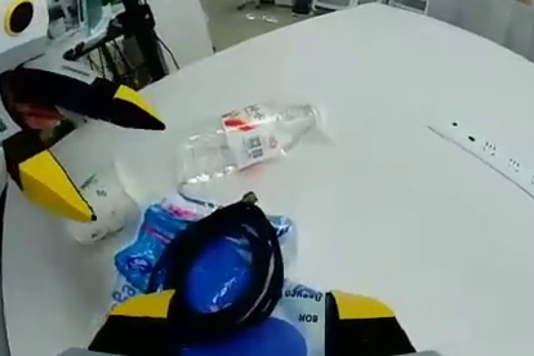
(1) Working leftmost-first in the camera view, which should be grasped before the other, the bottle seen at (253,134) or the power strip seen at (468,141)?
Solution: the bottle
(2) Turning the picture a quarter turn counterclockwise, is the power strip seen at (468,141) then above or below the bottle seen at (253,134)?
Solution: above
